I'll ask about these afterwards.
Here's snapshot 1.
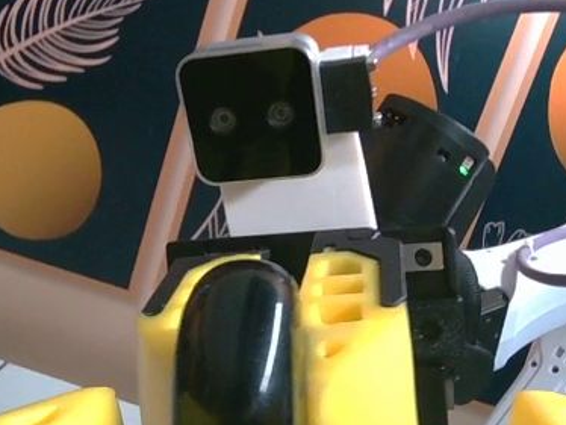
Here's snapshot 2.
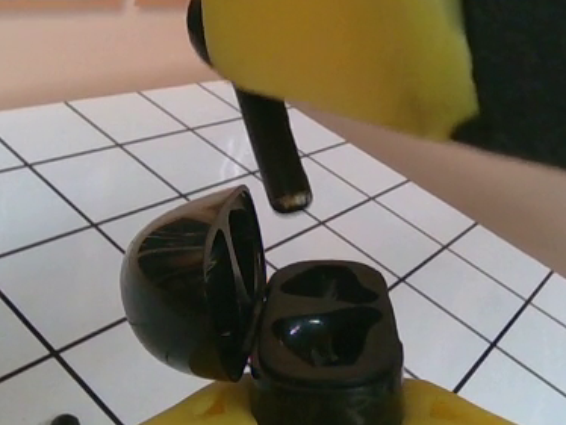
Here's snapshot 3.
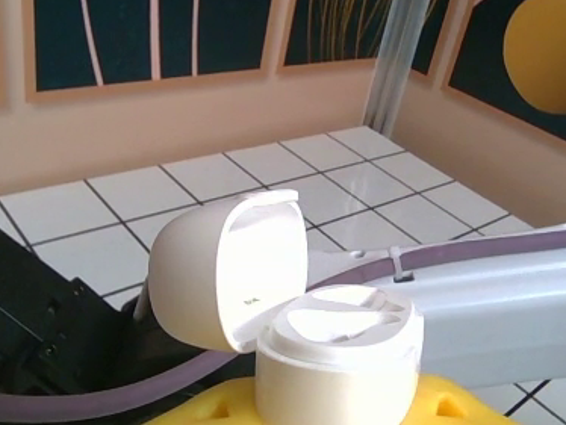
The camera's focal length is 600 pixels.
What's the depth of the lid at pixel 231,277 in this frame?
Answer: about 8.4 centimetres
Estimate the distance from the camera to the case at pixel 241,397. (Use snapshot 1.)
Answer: about 9.4 centimetres
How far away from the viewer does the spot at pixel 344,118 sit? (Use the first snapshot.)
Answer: about 19.1 centimetres
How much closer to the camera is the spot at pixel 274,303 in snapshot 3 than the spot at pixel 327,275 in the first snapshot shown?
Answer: 6.1 centimetres
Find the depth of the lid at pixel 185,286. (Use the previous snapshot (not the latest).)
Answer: about 7.3 centimetres
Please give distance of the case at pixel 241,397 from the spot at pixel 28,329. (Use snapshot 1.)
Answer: about 79.6 centimetres
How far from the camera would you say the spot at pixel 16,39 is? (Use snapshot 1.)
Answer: about 72.2 centimetres
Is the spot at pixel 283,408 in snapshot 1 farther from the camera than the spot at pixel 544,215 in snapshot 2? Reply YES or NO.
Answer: NO
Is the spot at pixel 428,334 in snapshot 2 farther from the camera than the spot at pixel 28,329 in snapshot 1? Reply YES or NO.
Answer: NO
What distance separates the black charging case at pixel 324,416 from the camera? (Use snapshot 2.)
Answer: about 7.1 centimetres
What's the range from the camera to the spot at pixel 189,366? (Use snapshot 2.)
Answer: about 7.7 centimetres
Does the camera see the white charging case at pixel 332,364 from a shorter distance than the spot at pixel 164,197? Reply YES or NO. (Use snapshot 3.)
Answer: YES
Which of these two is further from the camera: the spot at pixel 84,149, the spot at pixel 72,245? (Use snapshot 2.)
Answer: the spot at pixel 84,149
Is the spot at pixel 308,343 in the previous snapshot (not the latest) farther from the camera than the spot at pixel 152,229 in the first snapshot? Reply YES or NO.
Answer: NO
